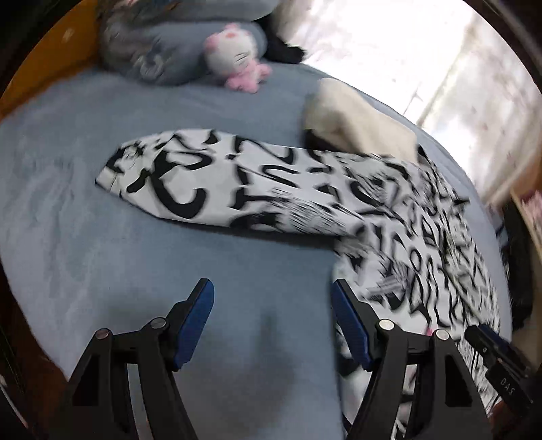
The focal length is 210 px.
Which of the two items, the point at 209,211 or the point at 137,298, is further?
the point at 209,211

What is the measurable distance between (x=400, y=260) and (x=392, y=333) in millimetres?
263

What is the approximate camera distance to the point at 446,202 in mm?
439

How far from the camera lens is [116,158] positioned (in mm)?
236

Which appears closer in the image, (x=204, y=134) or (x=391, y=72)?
(x=204, y=134)

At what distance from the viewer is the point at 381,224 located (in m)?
0.305

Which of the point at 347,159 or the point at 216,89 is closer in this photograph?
the point at 347,159

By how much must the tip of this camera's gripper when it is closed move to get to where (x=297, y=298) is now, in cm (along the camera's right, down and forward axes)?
(2.9, 3.8, 8.2)

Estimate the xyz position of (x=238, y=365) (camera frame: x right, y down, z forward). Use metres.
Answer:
(-0.029, 0.124, 0.160)

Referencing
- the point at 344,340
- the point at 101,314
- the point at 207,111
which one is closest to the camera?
the point at 101,314

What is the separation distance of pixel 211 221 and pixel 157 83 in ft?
1.735

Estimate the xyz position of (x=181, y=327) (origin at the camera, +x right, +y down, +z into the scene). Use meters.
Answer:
(-0.036, 0.039, 0.071)

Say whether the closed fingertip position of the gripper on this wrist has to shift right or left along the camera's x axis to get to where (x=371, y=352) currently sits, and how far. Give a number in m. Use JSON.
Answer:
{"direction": "right", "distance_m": 0.038}

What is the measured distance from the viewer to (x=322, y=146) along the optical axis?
14.72 inches

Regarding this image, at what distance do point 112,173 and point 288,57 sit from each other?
1.048m

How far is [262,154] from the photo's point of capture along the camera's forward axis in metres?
0.330

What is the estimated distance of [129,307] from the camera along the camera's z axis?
0.523 ft

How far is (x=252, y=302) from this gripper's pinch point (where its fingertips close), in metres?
0.079

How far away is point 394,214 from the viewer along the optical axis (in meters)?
0.340

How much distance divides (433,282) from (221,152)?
431 millimetres

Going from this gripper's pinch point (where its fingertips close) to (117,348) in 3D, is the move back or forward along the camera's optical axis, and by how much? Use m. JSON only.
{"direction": "back", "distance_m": 0.074}

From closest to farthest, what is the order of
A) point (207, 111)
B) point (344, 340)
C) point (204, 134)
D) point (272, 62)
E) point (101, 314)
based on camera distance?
point (101, 314), point (344, 340), point (204, 134), point (207, 111), point (272, 62)

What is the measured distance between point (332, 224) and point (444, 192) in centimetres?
50.7

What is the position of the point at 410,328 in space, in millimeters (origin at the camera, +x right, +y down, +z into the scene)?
(194, 137, 216)

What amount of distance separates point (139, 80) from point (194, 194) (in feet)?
1.842

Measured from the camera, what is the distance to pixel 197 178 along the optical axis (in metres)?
0.225

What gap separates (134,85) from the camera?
39.8cm
